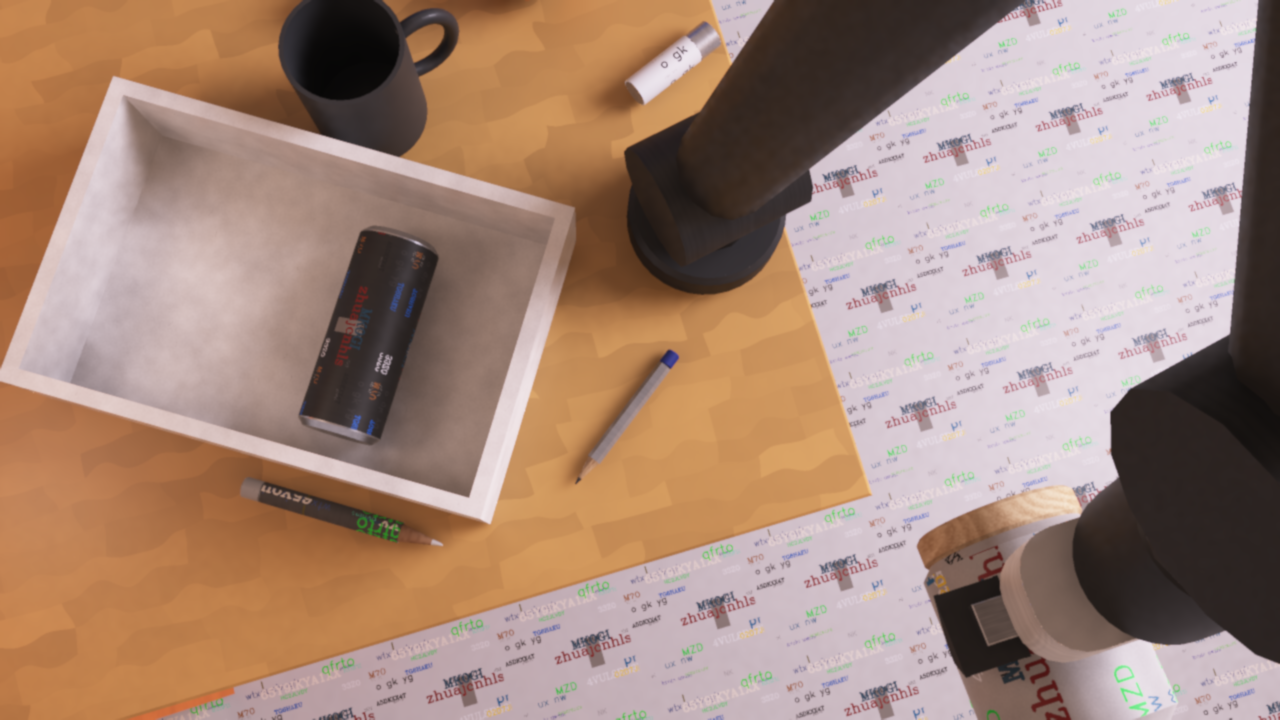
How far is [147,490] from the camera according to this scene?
2.632 feet

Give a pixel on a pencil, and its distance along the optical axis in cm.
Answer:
(629, 412), 81.5 cm

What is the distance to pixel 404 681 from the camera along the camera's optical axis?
1664mm

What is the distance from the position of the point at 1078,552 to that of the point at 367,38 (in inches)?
22.75

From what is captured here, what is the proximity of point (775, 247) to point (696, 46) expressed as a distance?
0.154 metres

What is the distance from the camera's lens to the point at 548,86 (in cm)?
86.1

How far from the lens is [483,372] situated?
82.2 cm

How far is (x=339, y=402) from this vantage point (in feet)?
2.497

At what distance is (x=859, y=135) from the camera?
1825mm

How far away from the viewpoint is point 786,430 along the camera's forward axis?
0.826 meters

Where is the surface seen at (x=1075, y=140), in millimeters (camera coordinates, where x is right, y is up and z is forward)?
(647, 326, 1838)

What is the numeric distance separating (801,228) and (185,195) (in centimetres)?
110.7

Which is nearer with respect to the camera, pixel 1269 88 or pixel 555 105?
pixel 1269 88

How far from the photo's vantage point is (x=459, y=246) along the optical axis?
836mm

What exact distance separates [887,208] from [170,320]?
1.212 m

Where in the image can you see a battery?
(673, 63)

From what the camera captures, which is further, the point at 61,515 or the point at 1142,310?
the point at 1142,310

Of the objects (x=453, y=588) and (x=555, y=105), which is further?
(x=555, y=105)

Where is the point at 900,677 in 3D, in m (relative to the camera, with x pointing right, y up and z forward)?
(0.356, -0.434, 1.691)
